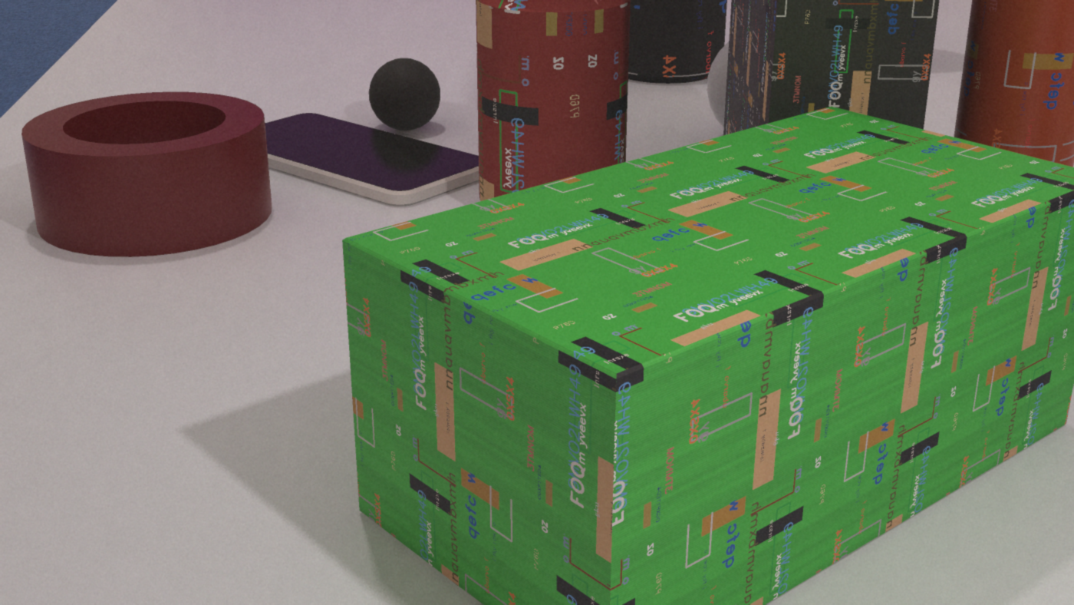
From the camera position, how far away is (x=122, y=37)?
1.024 meters

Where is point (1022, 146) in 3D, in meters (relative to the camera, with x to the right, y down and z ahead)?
(0.213, -0.068, 0.571)

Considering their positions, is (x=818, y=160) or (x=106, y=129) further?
(x=106, y=129)

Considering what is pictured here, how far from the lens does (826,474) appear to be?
35.9cm

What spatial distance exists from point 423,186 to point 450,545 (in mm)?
329

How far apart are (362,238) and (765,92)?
0.221 meters

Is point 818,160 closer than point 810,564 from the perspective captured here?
No

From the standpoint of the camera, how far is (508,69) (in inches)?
23.66

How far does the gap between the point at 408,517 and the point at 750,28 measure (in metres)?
0.294

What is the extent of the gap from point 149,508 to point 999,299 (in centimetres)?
26.8

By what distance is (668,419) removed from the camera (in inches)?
11.99

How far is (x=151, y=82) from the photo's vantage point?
89.3cm

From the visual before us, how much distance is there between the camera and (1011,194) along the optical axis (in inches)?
15.74

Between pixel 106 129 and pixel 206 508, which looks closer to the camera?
pixel 206 508

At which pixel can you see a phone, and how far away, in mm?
(366, 160), 705 mm

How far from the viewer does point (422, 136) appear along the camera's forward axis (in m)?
0.775

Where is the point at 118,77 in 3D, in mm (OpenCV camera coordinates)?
(-290, -156, 904)

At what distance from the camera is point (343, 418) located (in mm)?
458
